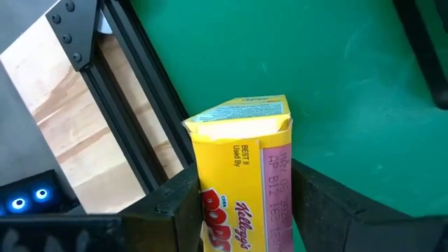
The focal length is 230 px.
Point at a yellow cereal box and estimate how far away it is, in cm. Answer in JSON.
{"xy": [240, 131], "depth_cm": 7.7}
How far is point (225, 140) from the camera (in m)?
0.077
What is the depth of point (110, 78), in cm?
22.8
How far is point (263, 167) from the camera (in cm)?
7.7
